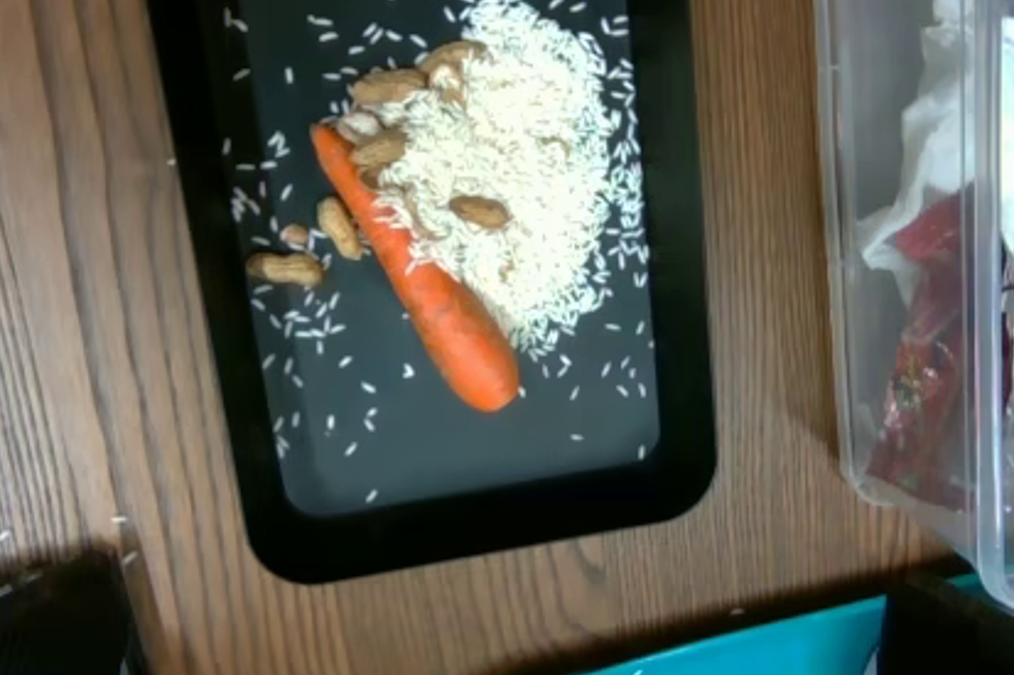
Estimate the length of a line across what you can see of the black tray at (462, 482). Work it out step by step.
Real size ~ 20.5 cm
Edges: (192, 232), (698, 192)
Size in pixels = sqrt((698 - 192)**2 + (232 - 192)**2) = 508 px
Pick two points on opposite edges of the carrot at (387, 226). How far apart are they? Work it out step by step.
Real size ~ 12.8 cm
Edges: (320, 126), (505, 403)
Size in pixels = sqrt((505 - 320)**2 + (403 - 126)**2) = 333 px
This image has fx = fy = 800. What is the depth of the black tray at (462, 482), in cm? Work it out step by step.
Depth = focal length * real size / size in pixels = 800 * 20.5 / 508 = 32.3 cm
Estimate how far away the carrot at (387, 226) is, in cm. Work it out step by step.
Depth = focal length * real size / size in pixels = 800 * 12.8 / 333 = 30.8 cm
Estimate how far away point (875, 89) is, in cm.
32.6
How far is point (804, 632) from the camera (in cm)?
38.7
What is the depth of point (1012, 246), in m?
0.323
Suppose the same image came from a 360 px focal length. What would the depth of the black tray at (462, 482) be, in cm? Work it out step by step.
Depth = focal length * real size / size in pixels = 360 * 20.5 / 508 = 14.5 cm
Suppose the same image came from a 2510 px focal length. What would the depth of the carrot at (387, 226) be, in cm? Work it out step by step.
Depth = focal length * real size / size in pixels = 2510 * 12.8 / 333 = 96.5 cm
